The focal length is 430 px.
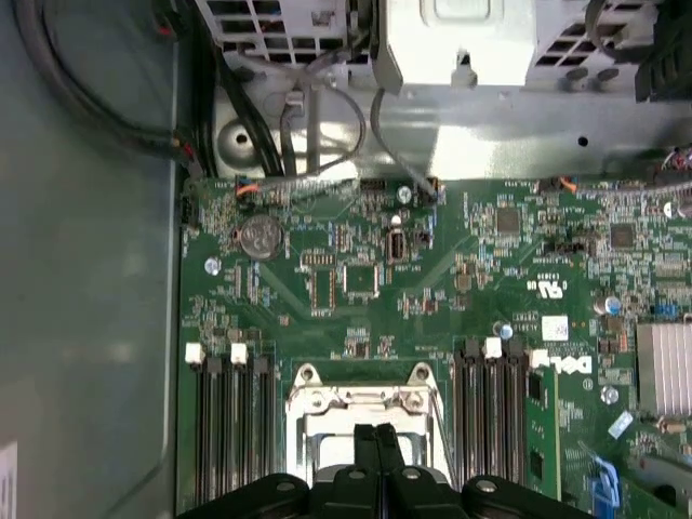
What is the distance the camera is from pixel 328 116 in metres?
0.230

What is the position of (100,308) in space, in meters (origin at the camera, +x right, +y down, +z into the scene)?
(-0.084, 0.015, 0.146)

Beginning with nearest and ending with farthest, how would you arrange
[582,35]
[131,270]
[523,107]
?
[131,270] < [582,35] < [523,107]

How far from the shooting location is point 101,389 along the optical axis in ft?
0.477

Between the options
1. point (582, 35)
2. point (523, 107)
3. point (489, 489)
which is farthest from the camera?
point (523, 107)

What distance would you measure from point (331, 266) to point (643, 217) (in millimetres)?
160

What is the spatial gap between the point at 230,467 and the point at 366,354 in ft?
0.274

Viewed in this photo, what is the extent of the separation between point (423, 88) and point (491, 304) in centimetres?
11.6

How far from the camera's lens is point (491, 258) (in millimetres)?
213

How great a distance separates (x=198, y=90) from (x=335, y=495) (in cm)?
20.8

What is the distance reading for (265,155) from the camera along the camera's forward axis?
22.5 centimetres

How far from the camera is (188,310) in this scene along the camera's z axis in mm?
209

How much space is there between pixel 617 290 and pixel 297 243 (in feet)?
0.530

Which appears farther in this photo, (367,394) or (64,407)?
(367,394)

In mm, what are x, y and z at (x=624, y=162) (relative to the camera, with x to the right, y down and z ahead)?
(152, -56, 231)

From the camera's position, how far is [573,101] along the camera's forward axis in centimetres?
23.2

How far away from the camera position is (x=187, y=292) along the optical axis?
0.209 metres

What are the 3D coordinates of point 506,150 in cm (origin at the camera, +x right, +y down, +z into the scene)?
(8.7, -6.2, 23.0)

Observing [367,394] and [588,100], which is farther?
[588,100]

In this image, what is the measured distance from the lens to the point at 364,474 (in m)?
0.111

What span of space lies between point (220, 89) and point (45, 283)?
0.153 metres

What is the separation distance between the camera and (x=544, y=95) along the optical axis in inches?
9.15

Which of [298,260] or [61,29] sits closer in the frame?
[61,29]
